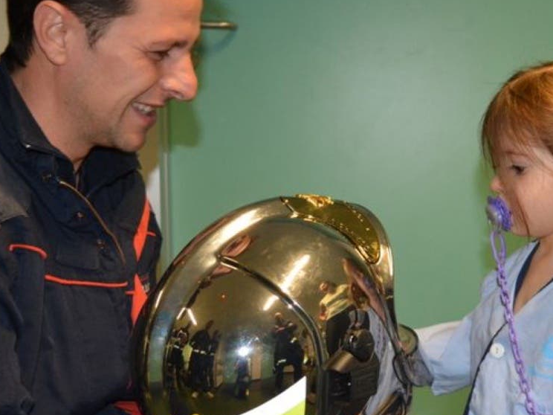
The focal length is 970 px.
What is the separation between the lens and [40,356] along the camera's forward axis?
0.89m

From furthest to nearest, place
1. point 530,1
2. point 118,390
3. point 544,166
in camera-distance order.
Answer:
point 530,1, point 544,166, point 118,390

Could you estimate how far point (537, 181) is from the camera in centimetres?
116

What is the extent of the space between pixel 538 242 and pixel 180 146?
4.71 feet

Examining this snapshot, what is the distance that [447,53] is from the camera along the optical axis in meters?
2.46

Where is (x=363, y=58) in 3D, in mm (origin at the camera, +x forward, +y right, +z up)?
(2483, 221, 381)

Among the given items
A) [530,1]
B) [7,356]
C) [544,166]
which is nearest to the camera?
[7,356]

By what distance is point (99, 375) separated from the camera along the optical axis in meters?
0.94

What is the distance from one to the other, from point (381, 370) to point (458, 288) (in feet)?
5.51

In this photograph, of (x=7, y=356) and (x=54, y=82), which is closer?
(x=7, y=356)

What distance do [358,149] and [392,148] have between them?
88mm

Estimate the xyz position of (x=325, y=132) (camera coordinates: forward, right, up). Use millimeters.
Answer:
(2516, 128, 196)

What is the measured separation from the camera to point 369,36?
8.11 feet

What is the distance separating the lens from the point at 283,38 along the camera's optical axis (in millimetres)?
2495

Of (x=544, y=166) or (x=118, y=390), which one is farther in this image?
(x=544, y=166)

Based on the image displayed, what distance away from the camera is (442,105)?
247 cm

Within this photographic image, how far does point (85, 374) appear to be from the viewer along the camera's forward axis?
0.93 m

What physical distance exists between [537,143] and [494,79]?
4.38 feet

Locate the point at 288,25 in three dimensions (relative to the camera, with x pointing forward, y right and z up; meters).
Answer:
(2.49, 0.03, 0.46)

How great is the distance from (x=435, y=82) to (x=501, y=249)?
132 centimetres

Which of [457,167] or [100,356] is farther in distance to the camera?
[457,167]

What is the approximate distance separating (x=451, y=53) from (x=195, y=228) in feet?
2.64

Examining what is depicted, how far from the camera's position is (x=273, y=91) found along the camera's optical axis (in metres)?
2.52
